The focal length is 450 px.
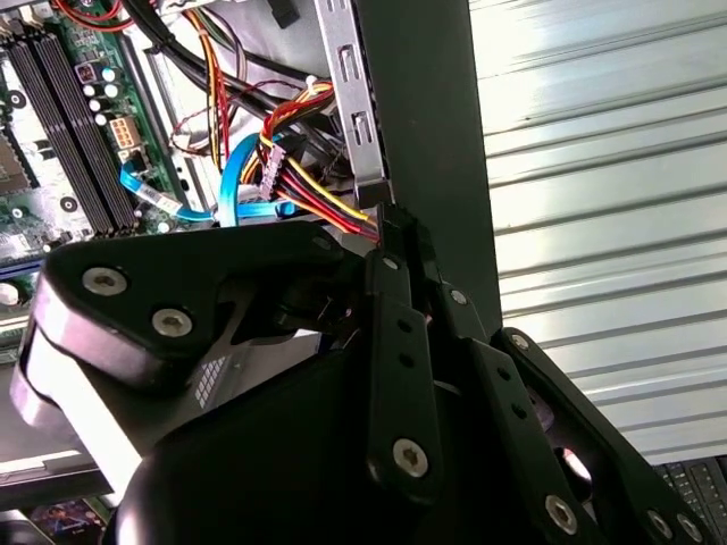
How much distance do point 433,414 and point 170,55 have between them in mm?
259

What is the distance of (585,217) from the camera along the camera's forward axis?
355 millimetres

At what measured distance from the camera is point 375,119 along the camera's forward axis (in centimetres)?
16.1

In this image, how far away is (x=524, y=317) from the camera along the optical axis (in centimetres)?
39.5

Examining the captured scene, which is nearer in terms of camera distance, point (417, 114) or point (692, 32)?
point (417, 114)

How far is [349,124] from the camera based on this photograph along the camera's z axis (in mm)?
161

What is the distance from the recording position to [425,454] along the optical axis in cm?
6.8

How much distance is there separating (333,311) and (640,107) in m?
0.316

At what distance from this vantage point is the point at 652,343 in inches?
15.99

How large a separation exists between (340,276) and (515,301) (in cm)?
30.7

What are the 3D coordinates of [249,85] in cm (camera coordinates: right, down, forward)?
(-6.5, -10.6, 25.6)

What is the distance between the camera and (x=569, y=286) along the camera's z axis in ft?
1.255

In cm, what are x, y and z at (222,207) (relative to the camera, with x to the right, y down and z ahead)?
(-5.5, -2.5, 17.6)

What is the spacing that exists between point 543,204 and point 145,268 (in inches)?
12.97

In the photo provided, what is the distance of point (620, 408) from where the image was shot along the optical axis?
0.437m

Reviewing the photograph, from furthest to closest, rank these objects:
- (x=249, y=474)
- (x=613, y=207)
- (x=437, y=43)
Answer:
(x=613, y=207) > (x=437, y=43) > (x=249, y=474)

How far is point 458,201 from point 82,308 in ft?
0.433

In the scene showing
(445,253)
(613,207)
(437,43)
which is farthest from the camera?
(613,207)

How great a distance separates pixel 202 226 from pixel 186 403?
0.723 feet

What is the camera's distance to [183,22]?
283 mm

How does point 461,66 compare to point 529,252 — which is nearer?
point 461,66

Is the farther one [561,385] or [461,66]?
[461,66]

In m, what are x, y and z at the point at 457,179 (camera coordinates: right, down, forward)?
(0.035, -0.033, 0.165)
